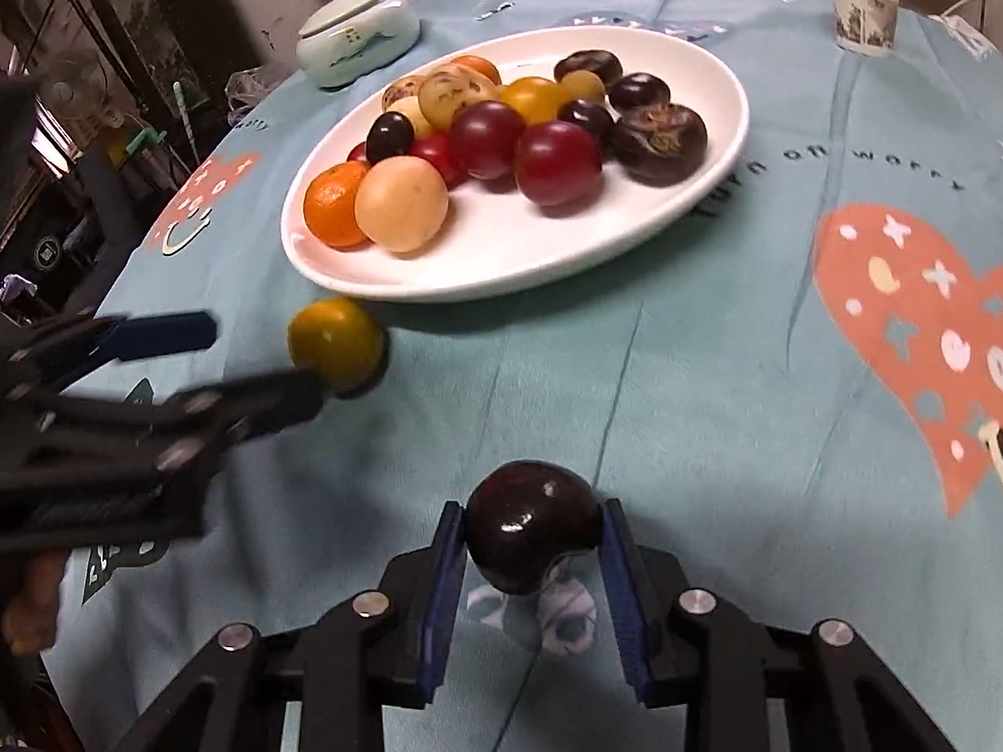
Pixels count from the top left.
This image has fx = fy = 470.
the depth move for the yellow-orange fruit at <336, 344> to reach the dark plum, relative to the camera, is closer
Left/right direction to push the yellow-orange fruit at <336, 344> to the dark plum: right.
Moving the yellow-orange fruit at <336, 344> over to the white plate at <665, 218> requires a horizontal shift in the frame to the right.
